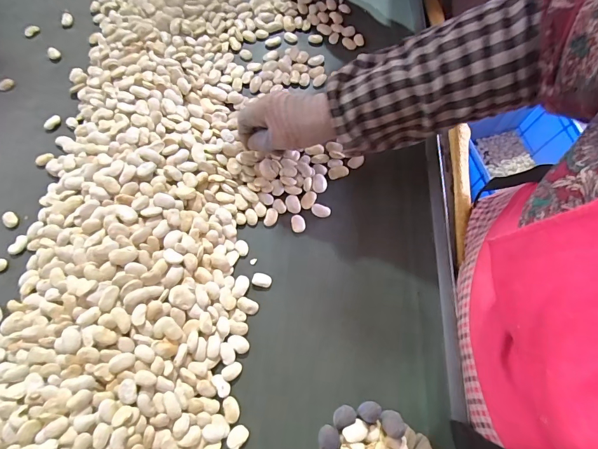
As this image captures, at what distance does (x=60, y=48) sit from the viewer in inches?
22.88

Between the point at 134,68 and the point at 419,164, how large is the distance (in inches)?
16.94

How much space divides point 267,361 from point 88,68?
510 millimetres

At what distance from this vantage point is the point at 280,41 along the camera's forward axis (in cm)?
58.9

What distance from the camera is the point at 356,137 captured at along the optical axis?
39.2 cm

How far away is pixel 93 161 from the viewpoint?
1.532 feet

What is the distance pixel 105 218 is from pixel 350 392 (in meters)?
0.349

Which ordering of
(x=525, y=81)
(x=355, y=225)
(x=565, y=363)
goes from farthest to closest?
(x=355, y=225)
(x=525, y=81)
(x=565, y=363)

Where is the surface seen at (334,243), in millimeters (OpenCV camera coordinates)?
(45, 24, 464)

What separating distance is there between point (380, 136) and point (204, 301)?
273 millimetres

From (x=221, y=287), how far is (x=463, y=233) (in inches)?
11.89

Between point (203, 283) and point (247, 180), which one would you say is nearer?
point (203, 283)

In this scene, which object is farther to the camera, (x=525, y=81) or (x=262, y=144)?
(x=262, y=144)

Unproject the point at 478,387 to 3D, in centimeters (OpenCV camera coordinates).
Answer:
(16.3, 14.8, 33.0)

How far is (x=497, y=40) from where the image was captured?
12.46 inches

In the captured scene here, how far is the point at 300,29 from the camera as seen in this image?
0.597 meters

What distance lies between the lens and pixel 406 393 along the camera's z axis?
406mm

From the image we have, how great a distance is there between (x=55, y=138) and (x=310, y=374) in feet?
1.557

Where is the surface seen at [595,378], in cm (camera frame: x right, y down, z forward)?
(14.8, 7.6, 18.1)

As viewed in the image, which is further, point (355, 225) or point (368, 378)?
point (355, 225)

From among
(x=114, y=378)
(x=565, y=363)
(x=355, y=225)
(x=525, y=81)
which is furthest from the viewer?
(x=355, y=225)

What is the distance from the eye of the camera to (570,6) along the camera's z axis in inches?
10.45

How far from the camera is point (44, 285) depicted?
421mm
